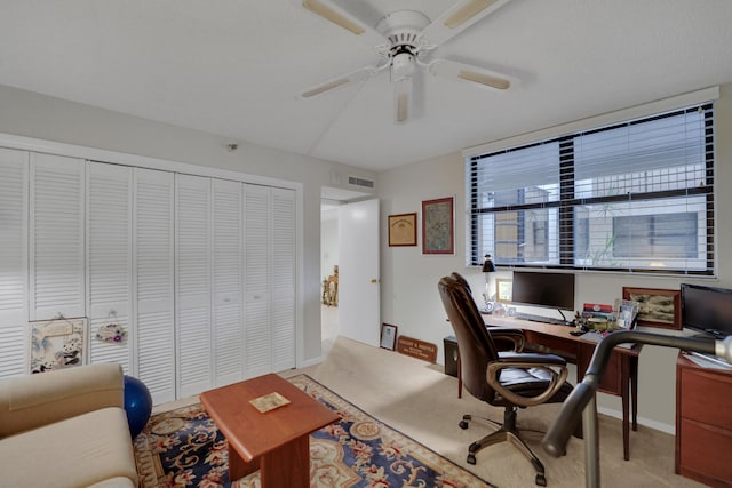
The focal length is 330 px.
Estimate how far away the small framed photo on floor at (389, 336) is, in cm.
436.7
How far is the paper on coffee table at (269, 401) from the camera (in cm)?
194.1
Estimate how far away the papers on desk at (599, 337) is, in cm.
235.0
